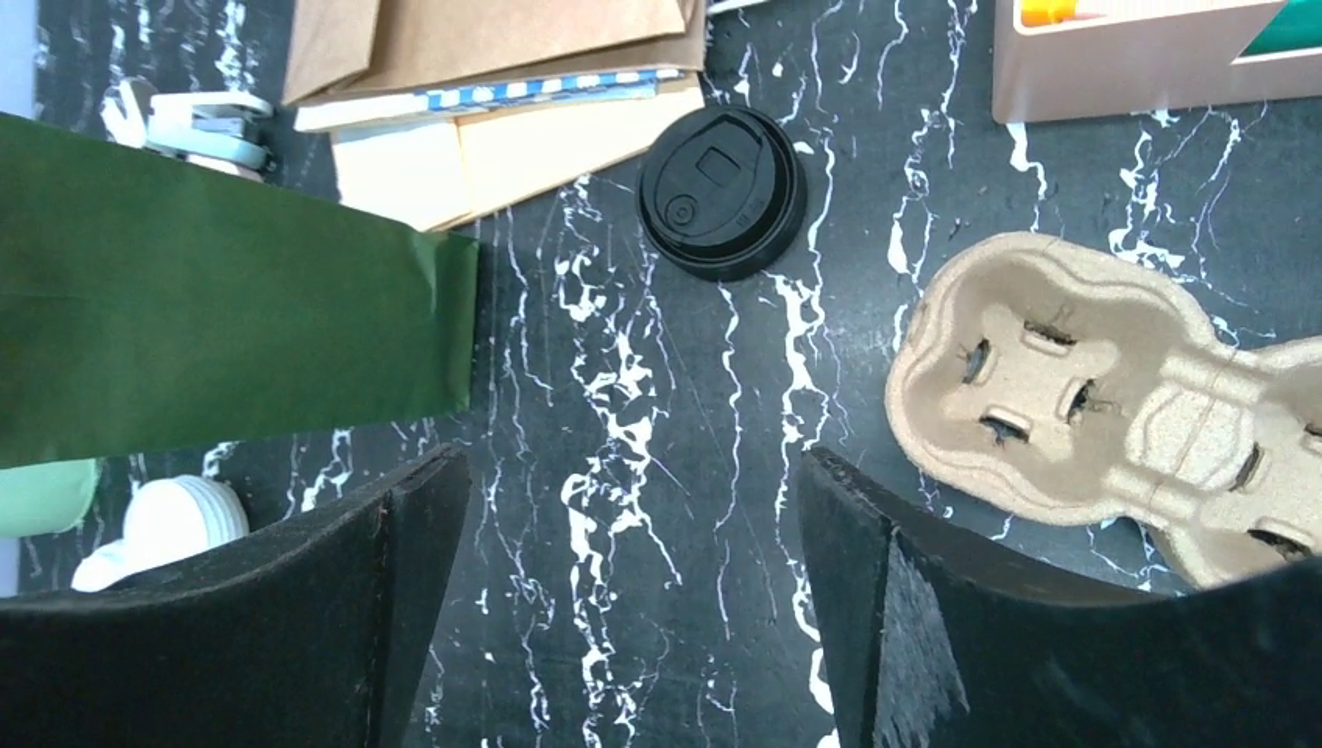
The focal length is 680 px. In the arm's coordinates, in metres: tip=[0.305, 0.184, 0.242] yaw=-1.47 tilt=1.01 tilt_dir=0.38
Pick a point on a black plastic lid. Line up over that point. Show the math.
Black plastic lid: at (722, 195)
Where the gripper would land: (810, 442)
Offset right in the picture ≈ -0.034 m
Offset up in the picture ≈ 0.125 m
Picture right, in the arm's axes = (cos(yaw), sin(yaw)) = (cos(-1.47), sin(-1.47)) = (0.101, -0.995)
Picture up, in the arm's axes = (-sin(yaw), cos(yaw)) = (0.995, 0.101)
Move = offset right × picture right + offset up × picture up = -0.034 × (0.101, -0.995) + 0.125 × (0.995, 0.101) = (0.121, 0.046) m
Goal = tip + move = (0.305, 0.184) + (0.121, 0.046) = (0.426, 0.230) m
Distance to move = √(0.121² + 0.046²) = 0.129 m
Lined up before the move (within 0.02 m)? 0.129 ≥ 0.02, so no
